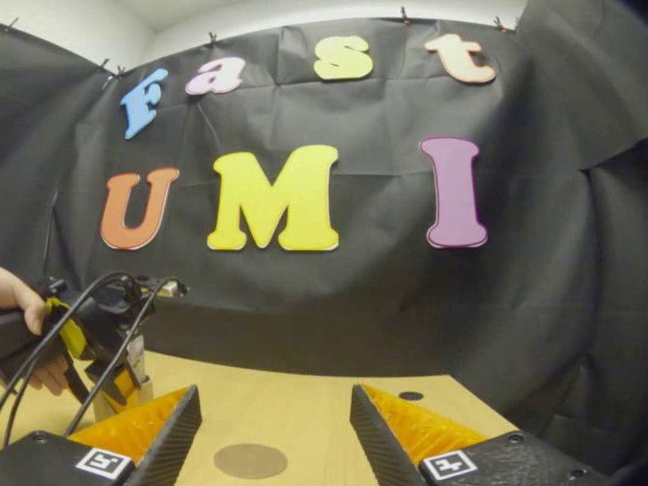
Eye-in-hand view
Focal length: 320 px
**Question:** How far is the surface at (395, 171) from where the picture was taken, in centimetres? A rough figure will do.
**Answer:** 77 centimetres.

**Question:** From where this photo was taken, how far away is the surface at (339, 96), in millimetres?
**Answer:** 877 millimetres.

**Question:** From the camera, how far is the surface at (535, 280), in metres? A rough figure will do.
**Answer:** 0.66 metres.

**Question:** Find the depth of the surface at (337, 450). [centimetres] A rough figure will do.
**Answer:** 35 centimetres.

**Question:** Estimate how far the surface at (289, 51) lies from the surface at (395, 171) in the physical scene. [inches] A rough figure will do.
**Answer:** 28 inches.

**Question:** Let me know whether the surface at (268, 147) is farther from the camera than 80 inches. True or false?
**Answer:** False.

